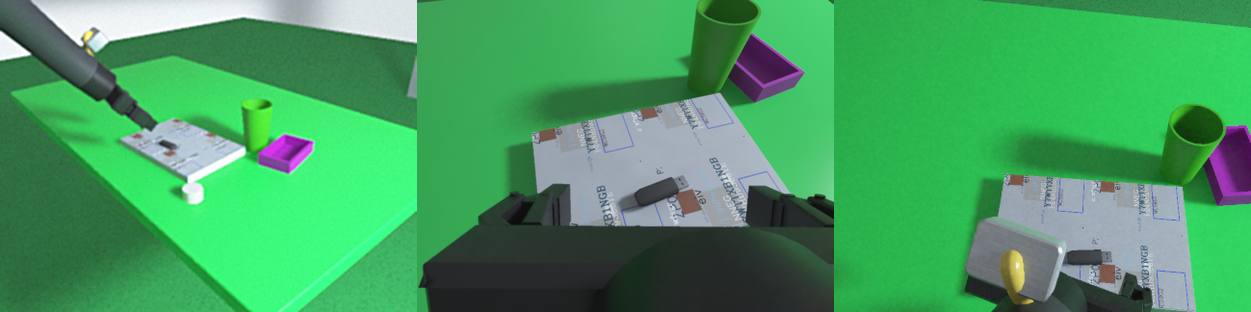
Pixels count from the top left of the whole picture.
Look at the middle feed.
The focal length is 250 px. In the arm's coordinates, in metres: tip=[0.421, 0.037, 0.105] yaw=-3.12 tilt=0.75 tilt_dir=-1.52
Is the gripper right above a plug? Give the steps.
Plug: at (660, 190)
Spot straight below the gripper: (649, 238)
Gap right in the image: about 0.011 m
Gap up in the image: about 0.042 m
Image right, in the arm's axes = (cos(yaw), sin(yaw)) = (cos(-3.12), sin(-3.12)) = (-1.000, -0.022)
Image up, in the arm's axes = (-sin(yaw), cos(yaw)) = (0.022, -1.000)
Move = gap right * image right + gap up * image up = 0.011 * (-1.000, -0.022) + 0.042 * (0.022, -1.000) = (-0.010, -0.042) m
New position = tip + move = (0.421, 0.037) + (-0.010, -0.042) = (0.411, -0.005) m
Distance to move = sqrt((-0.010)^2 + (-0.042)^2) = 0.043 m
Lined up (within 0.02 m)? 0.043 >= 0.02, so no
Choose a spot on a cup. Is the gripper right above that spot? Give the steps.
Cup: at (718, 41)
Spot straight below the gripper: (649, 238)
Gap right in the image: about 0.078 m
Gap up in the image: about 0.188 m
Image right, in the arm's axes = (cos(yaw), sin(yaw)) = (cos(-3.12), sin(-3.12)) = (-1.000, -0.022)
Image up, in the arm's axes = (-sin(yaw), cos(yaw)) = (0.022, -1.000)
Move = gap right * image right + gap up * image up = 0.078 * (-1.000, -0.022) + 0.188 * (0.022, -1.000) = (-0.074, -0.190) m
New position = tip + move = (0.421, 0.037) + (-0.074, -0.190) = (0.347, -0.153) m
Distance to move = sqrt((-0.074)^2 + (-0.190)^2) = 0.204 m
Lined up (within 0.02 m)? 0.204 >= 0.02, so no
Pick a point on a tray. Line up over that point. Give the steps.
Tray: at (763, 71)
Spot straight below the gripper: (649, 238)
Gap right in the image: about 0.178 m
Gap up in the image: about 0.244 m
Image right, in the arm's axes = (cos(yaw), sin(yaw)) = (cos(-3.12), sin(-3.12)) = (-1.000, -0.022)
Image up, in the arm's axes = (-sin(yaw), cos(yaw)) = (0.022, -1.000)
Move = gap right * image right + gap up * image up = 0.178 * (-1.000, -0.022) + 0.244 * (0.022, -1.000) = (-0.173, -0.248) m
New position = tip + move = (0.421, 0.037) + (-0.173, -0.248) = (0.248, -0.211) m
Distance to move = sqrt((-0.173)^2 + (-0.248)^2) = 0.302 m
Lined up before moving (within 0.02 m)? 0.302 >= 0.02, so no
